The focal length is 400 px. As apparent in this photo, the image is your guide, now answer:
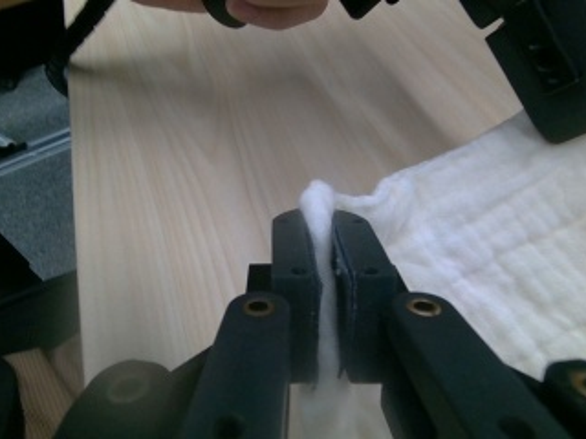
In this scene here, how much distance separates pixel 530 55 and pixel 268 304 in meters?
0.085

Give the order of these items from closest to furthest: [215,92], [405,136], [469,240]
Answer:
[469,240], [405,136], [215,92]

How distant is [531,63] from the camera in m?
0.096

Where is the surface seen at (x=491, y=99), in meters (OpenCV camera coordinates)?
(0.092, -0.056, 0.186)

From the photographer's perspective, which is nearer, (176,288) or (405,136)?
(176,288)

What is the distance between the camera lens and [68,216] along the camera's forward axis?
40.31 inches

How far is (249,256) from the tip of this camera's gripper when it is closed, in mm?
53

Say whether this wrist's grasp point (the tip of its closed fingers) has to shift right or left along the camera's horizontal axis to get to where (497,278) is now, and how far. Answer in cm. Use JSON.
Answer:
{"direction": "right", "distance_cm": 5.4}

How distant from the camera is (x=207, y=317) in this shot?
0.149m

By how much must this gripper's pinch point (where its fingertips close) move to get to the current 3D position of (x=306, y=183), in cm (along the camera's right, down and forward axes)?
(0.0, -2.4, 6.3)

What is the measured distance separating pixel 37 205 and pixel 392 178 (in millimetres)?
1160

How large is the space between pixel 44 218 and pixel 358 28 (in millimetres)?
1070

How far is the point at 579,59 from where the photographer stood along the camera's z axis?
0.291 ft

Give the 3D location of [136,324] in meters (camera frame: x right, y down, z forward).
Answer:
(-0.061, 0.041, 0.151)

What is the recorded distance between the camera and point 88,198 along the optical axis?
187 mm

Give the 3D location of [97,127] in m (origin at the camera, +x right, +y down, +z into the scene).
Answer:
(-0.106, -0.050, 0.212)

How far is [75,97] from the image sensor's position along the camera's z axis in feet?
0.747

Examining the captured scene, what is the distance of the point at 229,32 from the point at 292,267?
8.14 inches

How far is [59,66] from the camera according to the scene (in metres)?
0.242

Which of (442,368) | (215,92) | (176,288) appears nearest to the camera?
(442,368)

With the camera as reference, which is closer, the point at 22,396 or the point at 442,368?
the point at 442,368

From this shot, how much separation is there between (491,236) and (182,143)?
5.70 inches

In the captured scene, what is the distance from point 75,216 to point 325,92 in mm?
135

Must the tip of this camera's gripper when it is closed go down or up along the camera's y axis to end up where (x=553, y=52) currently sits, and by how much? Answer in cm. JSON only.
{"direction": "up", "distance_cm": 4.6}

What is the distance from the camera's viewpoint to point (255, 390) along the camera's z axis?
0.172 feet

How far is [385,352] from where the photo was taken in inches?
2.97
